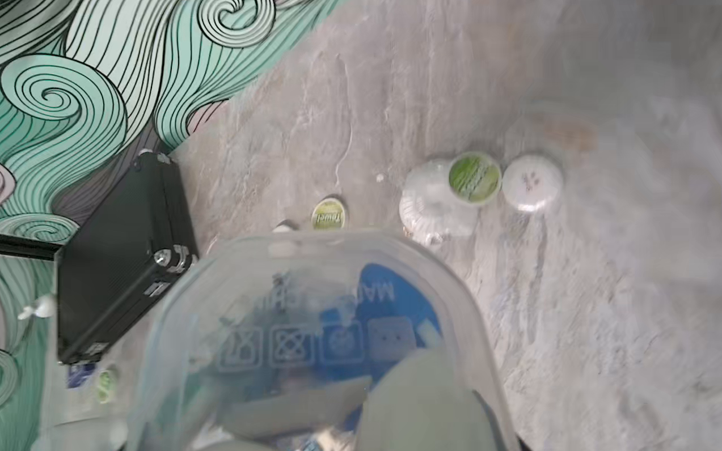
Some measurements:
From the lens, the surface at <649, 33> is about 327 millimetres away.
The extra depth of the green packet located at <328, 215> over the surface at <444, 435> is 372 millimetres.
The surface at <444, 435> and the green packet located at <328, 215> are 379 millimetres apart.
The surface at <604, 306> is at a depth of 306 millimetres.
